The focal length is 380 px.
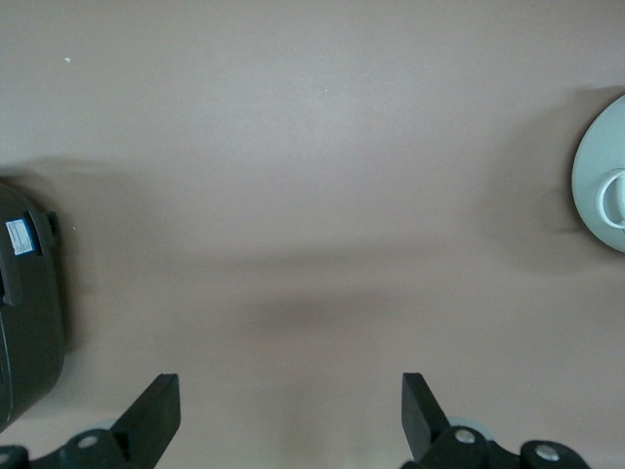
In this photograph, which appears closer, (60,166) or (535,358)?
(60,166)

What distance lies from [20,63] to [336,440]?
758 millimetres

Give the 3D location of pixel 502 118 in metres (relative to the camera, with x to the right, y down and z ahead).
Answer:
(0.272, -0.174, 0.547)

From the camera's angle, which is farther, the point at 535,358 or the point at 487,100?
the point at 535,358

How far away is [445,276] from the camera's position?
0.590m

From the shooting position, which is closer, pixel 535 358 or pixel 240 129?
pixel 240 129

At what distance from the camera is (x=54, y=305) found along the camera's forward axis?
21.60 inches

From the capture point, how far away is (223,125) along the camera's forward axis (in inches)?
21.67

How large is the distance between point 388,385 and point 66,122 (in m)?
0.641

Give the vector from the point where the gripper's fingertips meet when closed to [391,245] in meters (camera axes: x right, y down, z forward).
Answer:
(0.126, -0.052, 0.418)

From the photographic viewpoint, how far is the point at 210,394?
63.0 cm

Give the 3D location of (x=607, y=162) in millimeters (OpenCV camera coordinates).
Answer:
(384, -100, 493)

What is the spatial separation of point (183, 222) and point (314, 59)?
0.308 meters

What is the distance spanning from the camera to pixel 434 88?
539 mm

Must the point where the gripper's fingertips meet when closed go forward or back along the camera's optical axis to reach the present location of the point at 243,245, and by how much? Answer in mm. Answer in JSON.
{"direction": "forward", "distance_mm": 419}

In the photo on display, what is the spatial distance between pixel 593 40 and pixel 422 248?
1.225 feet

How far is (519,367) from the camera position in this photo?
61.6 centimetres

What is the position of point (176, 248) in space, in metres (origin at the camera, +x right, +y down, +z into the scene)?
(-0.216, 0.015, 0.585)

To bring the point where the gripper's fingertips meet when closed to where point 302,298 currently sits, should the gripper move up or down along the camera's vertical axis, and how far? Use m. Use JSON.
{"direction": "down", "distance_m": 0.032}

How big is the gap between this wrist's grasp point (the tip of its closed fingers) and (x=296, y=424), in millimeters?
539

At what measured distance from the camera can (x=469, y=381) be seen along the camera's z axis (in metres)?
0.622

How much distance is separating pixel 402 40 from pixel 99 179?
48.8cm

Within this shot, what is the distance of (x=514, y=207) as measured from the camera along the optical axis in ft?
1.870

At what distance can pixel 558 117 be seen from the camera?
0.546m

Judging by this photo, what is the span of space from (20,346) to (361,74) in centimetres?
58.3
